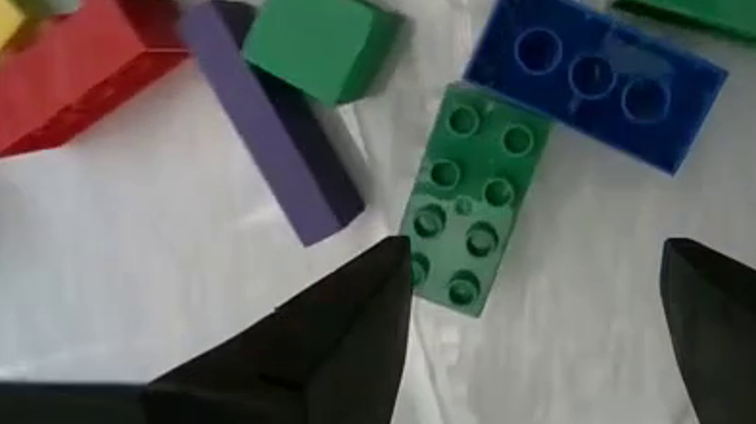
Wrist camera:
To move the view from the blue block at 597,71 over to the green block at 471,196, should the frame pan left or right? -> left
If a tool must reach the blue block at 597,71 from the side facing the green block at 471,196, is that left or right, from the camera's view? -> left
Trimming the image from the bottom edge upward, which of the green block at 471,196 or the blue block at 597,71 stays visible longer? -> the blue block
